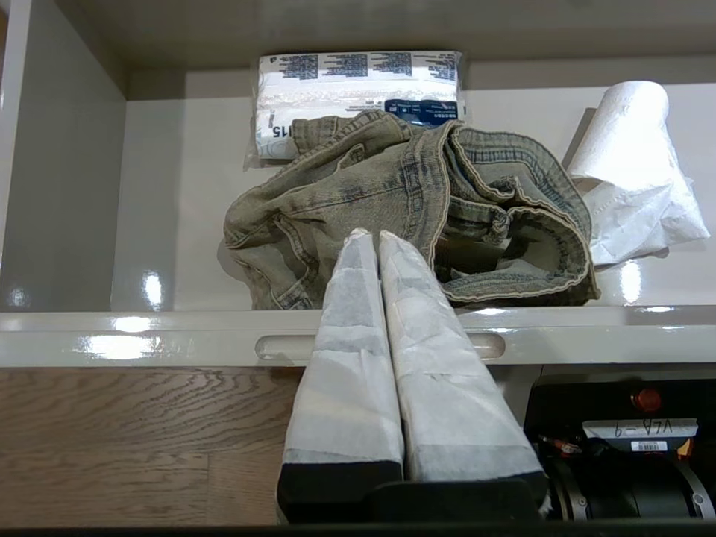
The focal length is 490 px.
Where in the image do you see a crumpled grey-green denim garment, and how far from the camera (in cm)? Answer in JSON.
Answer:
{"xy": [406, 209], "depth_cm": 30.2}

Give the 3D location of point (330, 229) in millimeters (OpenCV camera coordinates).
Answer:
(-20, -26, 328)

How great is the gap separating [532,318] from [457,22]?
299mm

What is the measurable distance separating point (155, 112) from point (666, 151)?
458 mm

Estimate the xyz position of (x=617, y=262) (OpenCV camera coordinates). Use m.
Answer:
(0.224, -0.005, 0.437)

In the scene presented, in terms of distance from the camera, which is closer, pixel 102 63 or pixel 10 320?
pixel 10 320

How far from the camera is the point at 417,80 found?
0.45m

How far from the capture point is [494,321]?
10.10 inches

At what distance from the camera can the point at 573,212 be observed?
419mm

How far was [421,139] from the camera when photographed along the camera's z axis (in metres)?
0.31

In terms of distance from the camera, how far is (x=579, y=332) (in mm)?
257

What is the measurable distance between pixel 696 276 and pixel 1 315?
1.810 feet

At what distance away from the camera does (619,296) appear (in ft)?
1.47

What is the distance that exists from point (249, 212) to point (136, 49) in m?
0.22

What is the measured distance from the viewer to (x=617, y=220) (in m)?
0.42

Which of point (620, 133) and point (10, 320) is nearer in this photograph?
point (10, 320)

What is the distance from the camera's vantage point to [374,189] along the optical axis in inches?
12.44
